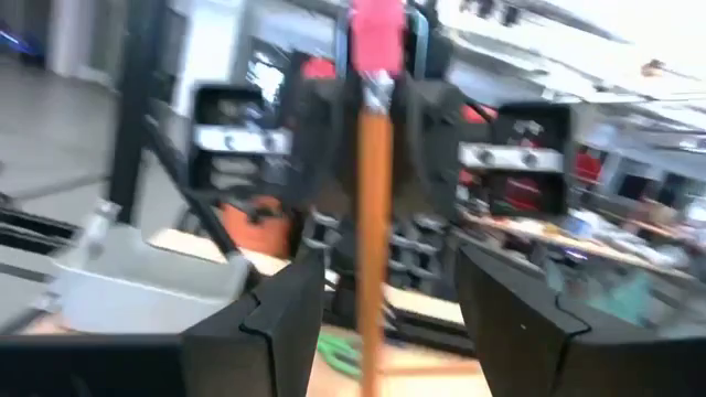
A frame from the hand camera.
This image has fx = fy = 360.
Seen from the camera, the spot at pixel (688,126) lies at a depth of 153.8 in.
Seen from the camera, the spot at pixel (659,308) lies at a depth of 115.0 in.
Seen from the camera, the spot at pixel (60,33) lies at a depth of 169.3 in.
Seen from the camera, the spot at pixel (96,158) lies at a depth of 125.9 in.
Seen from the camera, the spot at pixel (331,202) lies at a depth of 5.7 in.
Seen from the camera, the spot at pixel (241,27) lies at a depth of 163.1 in.
